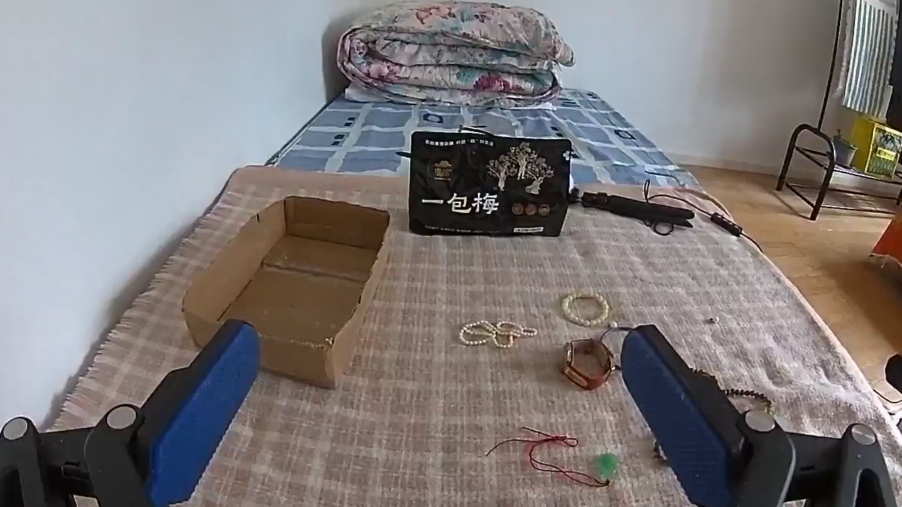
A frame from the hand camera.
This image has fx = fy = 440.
Operator: Looking at the picture, what's the actual width of the black snack bag (mm)?
Robot: 145 millimeters.
Operator: The clothes rack at (811, 129) is how far from the camera (mm)?
Robot: 1463 millimeters.
Operator: depth check: the cardboard box at (298, 273) vs the black snack bag, which is farther
Robot: The black snack bag.
Operator: What's the as-the-crow-flies distance from the black snack bag at (471, 180) to the clothes rack at (811, 129) (mm)?
Robot: 1914 millimeters.
